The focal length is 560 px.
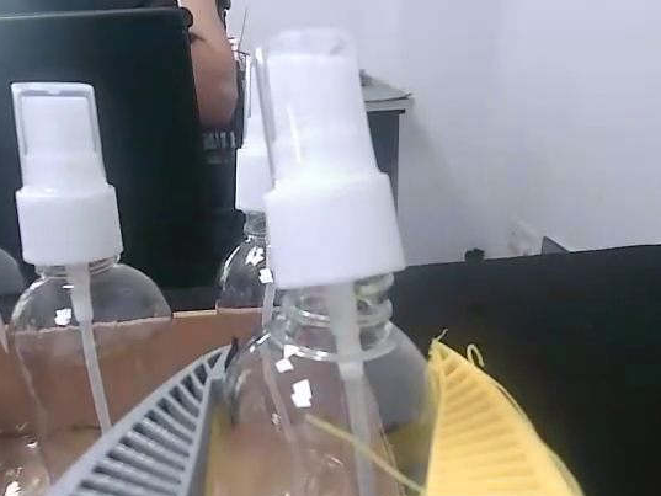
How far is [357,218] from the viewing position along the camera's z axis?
0.301 feet

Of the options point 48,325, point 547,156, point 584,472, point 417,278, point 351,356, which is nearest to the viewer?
point 351,356

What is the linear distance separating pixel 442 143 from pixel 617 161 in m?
0.542

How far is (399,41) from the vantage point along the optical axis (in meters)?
1.498

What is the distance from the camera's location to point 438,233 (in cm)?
157.8

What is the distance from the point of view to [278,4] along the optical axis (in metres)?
1.504

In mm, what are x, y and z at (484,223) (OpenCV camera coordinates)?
(397, -63, 1460)

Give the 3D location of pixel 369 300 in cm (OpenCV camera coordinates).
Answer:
(0.7, 0.9, 10.0)

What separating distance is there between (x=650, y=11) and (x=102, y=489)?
1.055 metres

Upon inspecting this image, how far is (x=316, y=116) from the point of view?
92mm

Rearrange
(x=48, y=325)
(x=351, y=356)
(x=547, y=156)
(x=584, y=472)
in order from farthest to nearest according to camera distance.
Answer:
(x=547, y=156)
(x=584, y=472)
(x=48, y=325)
(x=351, y=356)

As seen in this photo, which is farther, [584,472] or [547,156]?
[547,156]

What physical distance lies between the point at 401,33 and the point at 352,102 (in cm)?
150.3

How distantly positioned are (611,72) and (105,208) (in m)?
1.062

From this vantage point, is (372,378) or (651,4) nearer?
(372,378)

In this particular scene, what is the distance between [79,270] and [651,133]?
39.50 inches

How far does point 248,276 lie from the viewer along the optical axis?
0.580 feet

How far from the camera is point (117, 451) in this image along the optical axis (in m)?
0.092

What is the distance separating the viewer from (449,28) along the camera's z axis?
1402mm

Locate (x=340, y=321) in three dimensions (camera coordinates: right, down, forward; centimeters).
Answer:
(0.2, 1.3, 9.7)

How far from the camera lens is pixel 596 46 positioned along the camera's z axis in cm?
102.5

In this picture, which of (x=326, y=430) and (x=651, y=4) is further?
(x=651, y=4)
